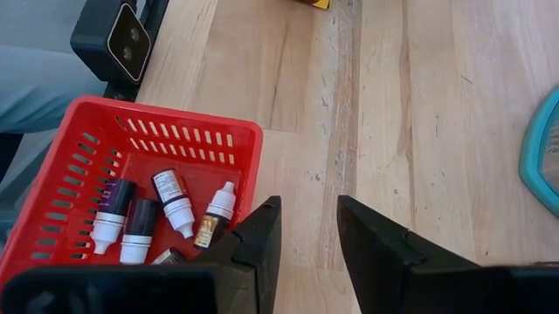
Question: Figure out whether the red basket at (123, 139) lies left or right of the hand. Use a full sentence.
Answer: For alignment with the red basket at (123, 139), the direction of travel is left.

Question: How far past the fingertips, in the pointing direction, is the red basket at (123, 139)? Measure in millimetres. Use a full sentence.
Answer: Measured along the approach axis, the fingertips are short of the red basket at (123, 139) by 90 millimetres.

